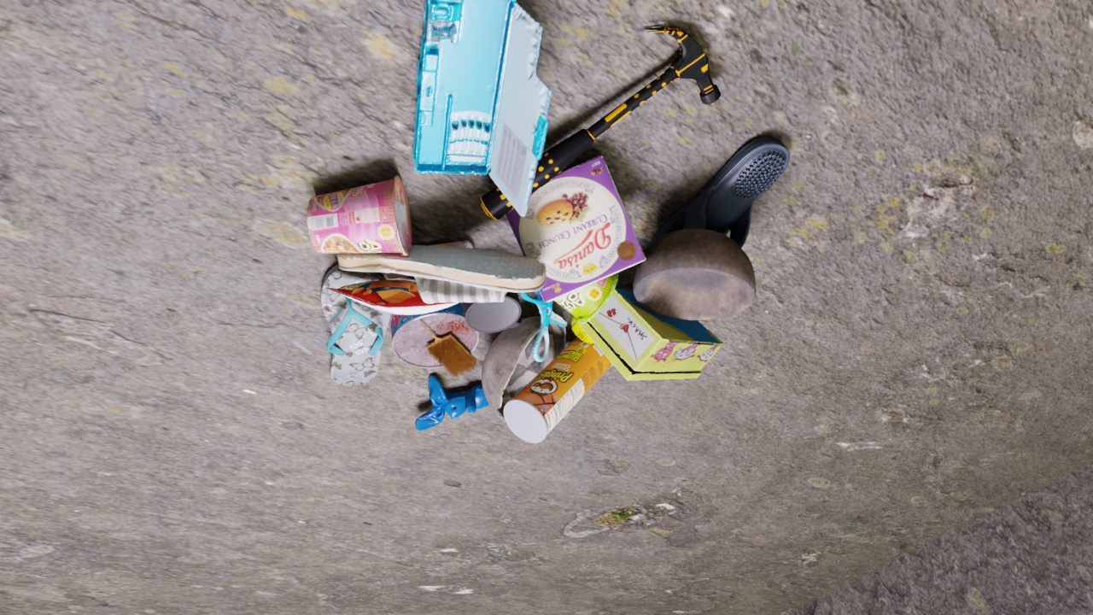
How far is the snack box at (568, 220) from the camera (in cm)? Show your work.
Edge pixels: (561, 172), (605, 278)
True span across the line of sight ≈ 14.7 cm
Apparent span = √((605 − 561)² + (278 − 172)²) = 115 px
Focal length ≈ 780 px
Depth = focal length × true span ÷ apparent span = 780 × 14.7 ÷ 115 = 99.7 cm
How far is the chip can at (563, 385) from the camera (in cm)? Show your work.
Edge pixels: (593, 346), (514, 434)
True span across the line of sight ≈ 18.2 cm
Apparent span = √((593 − 514)² + (434 − 346)²) = 118 px
Depth = focal length × true span ÷ apparent span = 780 × 18.2 ÷ 118 = 120.3 cm
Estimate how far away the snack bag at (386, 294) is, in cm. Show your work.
Edge pixels: (330, 289), (457, 303)
True span across the line of sight ≈ 16.7 cm
Apparent span = √((457 − 330)² + (303 − 289)²) = 128 px
Depth = focal length × true span ÷ apparent span = 780 × 16.7 ÷ 128 = 101.8 cm
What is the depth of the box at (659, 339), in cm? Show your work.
Edge pixels: (608, 298), (697, 377)
True span across the line of sight ≈ 17.7 cm
Apparent span = √((697 − 608)² + (377 − 298)²) = 119 px
Depth = focal length × true span ÷ apparent span = 780 × 17.7 ÷ 119 = 116.0 cm
